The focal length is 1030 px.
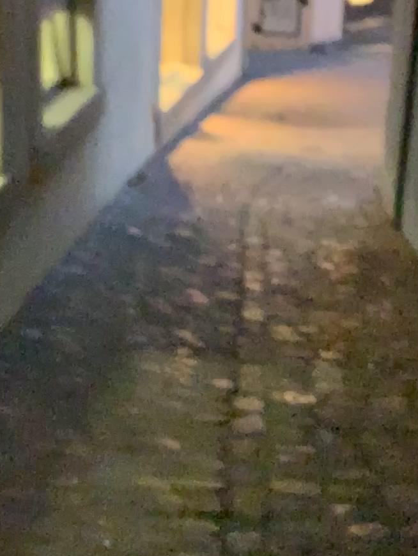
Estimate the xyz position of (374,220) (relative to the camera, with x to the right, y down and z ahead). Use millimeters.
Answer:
(795, -278, 4982)

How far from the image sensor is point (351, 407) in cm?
302

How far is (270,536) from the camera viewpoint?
2.38 metres

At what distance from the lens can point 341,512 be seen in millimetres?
2485

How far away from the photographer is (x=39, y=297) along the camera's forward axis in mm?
3716

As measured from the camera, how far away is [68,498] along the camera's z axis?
2.47m

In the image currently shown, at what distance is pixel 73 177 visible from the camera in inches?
172

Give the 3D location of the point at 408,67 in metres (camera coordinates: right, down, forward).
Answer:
(0.94, -0.99, 4.80)

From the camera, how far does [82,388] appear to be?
3037mm

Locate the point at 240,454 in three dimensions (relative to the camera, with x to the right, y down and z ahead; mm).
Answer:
(80, 448, 2724)

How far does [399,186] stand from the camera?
4.87 metres

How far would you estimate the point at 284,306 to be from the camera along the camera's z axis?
3832 mm
